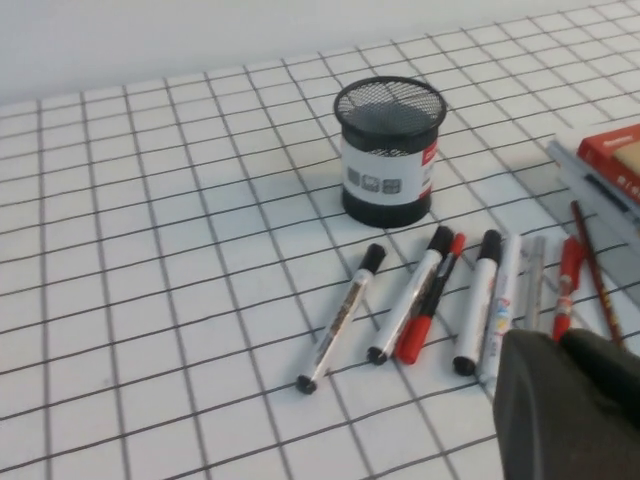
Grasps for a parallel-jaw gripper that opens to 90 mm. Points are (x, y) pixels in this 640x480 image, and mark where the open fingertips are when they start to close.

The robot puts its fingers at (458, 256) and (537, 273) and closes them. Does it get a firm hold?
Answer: No

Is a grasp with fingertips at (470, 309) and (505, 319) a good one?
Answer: No

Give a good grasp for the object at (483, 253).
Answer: [[453, 293], [528, 310]]

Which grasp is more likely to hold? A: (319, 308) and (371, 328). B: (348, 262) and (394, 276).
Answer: A

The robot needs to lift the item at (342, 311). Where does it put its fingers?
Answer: [[324, 310], [367, 324]]

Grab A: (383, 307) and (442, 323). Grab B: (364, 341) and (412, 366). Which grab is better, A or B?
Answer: A

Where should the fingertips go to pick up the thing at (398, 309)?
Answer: [[391, 286], [454, 307]]

